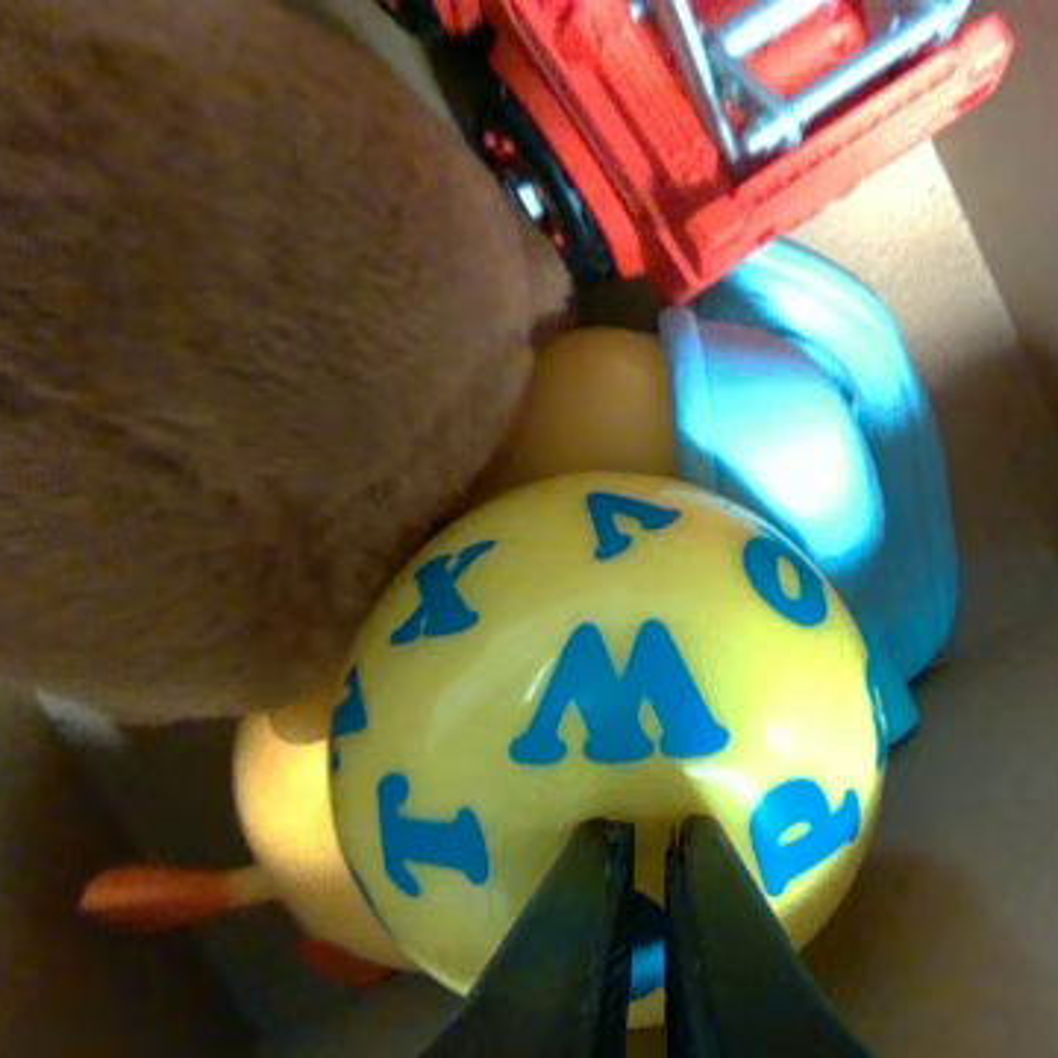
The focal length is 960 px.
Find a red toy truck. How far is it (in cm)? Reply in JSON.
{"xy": [695, 116], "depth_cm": 10.8}
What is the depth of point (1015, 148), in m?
0.141
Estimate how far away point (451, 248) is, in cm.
10.2
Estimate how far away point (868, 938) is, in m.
0.117
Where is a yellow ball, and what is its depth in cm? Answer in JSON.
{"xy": [609, 656], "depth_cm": 9.2}
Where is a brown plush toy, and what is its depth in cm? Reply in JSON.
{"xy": [127, 292], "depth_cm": 7.9}
